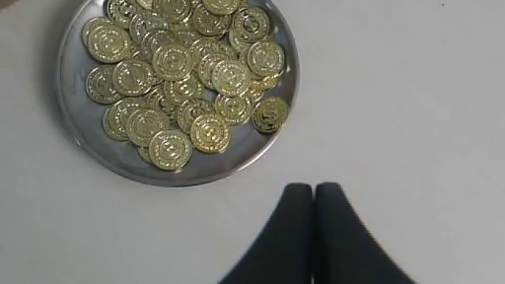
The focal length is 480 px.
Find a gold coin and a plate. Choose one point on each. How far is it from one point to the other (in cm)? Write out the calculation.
Gold coin: pixel (270, 112), depth ≈ 42.8 cm
Plate: pixel (82, 113), depth ≈ 40.2 cm
Offset in the image plane ≈ 15.2 cm
Depth offset = 42.8 - 40.2 = 2.6 cm
Distance = sqrt(offset in the image plane^2 + depth offset^2) = sqrt(15.2^2 + 2.6^2) = 15.4 cm
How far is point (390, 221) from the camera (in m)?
0.430
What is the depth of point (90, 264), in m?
0.376
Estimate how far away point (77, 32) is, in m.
0.418
